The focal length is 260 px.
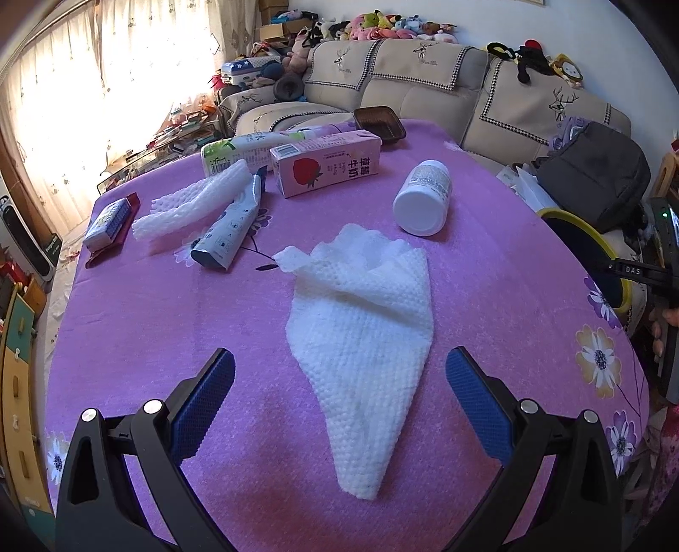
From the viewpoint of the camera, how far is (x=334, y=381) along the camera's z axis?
12.4 centimetres

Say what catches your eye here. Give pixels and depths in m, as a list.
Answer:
- white paper towel (365, 340): 0.146 m
- strawberry milk carton (326, 164): 0.262 m
- white jar (424, 200): 0.196 m
- toothpaste tube (229, 225): 0.210 m

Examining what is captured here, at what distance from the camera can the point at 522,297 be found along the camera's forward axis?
177 mm

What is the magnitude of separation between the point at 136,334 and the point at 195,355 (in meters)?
0.068

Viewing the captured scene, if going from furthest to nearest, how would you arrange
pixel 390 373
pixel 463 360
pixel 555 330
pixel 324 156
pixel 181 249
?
pixel 324 156 > pixel 181 249 > pixel 555 330 > pixel 390 373 > pixel 463 360

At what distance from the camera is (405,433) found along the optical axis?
124mm

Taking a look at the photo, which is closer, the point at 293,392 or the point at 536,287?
the point at 293,392

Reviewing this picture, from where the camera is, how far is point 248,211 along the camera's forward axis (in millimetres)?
224

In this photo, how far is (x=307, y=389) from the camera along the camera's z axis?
0.469ft

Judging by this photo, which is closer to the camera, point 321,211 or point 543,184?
point 321,211

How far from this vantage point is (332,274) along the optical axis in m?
0.157

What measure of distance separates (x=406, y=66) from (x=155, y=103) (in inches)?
87.80

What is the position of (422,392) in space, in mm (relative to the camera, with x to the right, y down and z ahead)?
(50, 66, 138)

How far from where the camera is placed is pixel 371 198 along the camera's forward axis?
263mm

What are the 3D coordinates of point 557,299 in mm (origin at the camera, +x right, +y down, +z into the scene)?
(197, 18, 172)

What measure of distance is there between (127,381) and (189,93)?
2.829m

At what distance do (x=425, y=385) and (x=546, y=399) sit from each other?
9.5cm

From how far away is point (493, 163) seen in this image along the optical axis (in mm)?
888
